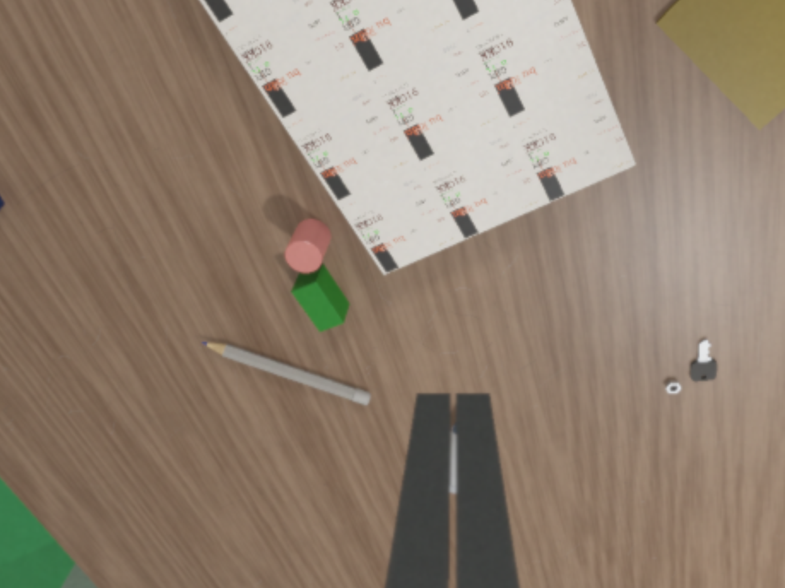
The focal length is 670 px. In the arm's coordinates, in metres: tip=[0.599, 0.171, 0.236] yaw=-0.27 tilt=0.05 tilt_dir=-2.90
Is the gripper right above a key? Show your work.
Key: at (703, 364)
Where the gripper would land: (477, 39)
Gap right in the picture: about 0.169 m
Gap up in the picture: about -0.229 m
Picture right, in the arm's axes = (cos(yaw), sin(yaw)) = (cos(-0.27), sin(-0.27)) = (0.964, -0.267)
Picture up, in the arm's axes = (-sin(yaw), cos(yaw)) = (0.267, 0.964)
Move = gap right * picture right + gap up * picture up = 0.169 * (0.964, -0.267) + (-0.229) * (0.267, 0.964) = (0.102, -0.266) m
Goal = tip + move = (0.599, 0.171) + (0.102, -0.266) = (0.701, -0.095) m
Length of the move = sqrt(0.102^2 + (-0.266)^2) = 0.285 m
Lined up (within 0.02 m)? 0.285 >= 0.02, so no
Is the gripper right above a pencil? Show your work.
Pencil: at (289, 371)
Where the gripper would land: (477, 39)
Gap right in the picture: about -0.136 m
Gap up in the picture: about -0.243 m
Picture right, in the arm's axes = (cos(yaw), sin(yaw)) = (cos(-0.27), sin(-0.27)) = (0.964, -0.267)
Picture up, in the arm's axes = (-sin(yaw), cos(yaw)) = (0.267, 0.964)
Move = gap right * picture right + gap up * picture up = -0.136 * (0.964, -0.267) + (-0.243) * (0.267, 0.964) = (-0.196, -0.198) m
Goal = tip + move = (0.599, 0.171) + (-0.196, -0.198) = (0.403, -0.027) m
Length of the move = sqrt((-0.196)^2 + (-0.198)^2) = 0.279 m
Lined up (within 0.02 m)? 0.279 >= 0.02, so no
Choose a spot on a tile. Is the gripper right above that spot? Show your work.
Tile: at (780, 4)
Where the gripper would land: (477, 39)
Gap right in the picture: about 0.158 m
Gap up in the picture: about 0.015 m
Picture right, in the arm's axes = (cos(yaw), sin(yaw)) = (cos(-0.27), sin(-0.27)) = (0.964, -0.267)
Picture up, in the arm's axes = (-sin(yaw), cos(yaw)) = (0.267, 0.964)
Move = gap right * picture right + gap up * picture up = 0.158 * (0.964, -0.267) + 0.015 * (0.267, 0.964) = (0.156, -0.028) m
Goal = tip + move = (0.599, 0.171) + (0.156, -0.028) = (0.755, 0.143) m
Length of the move = sqrt(0.156^2 + (-0.028)^2) = 0.158 m
Lined up (within 0.02 m)? 0.158 >= 0.02, so no
